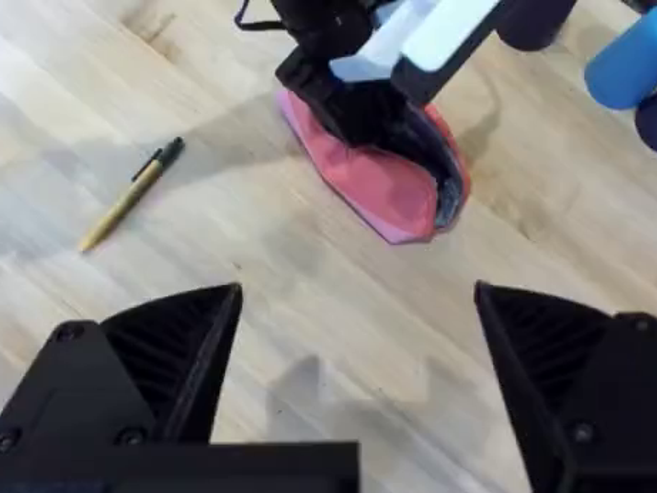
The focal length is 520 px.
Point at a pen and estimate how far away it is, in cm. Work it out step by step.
Location: (133, 195)
Edges: (81, 251), (181, 137)
Apparent size = √((181 - 81)² + (251 - 137)²) = 152 px
Actual size ≈ 14.7 cm
Depth = focal length · actual size / apparent size = 520 · 14.7 / 152 = 50.3 cm
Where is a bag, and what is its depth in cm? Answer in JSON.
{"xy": [379, 180], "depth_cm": 48.2}
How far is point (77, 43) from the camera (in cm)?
54.8
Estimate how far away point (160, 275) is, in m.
0.506
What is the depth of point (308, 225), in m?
0.529
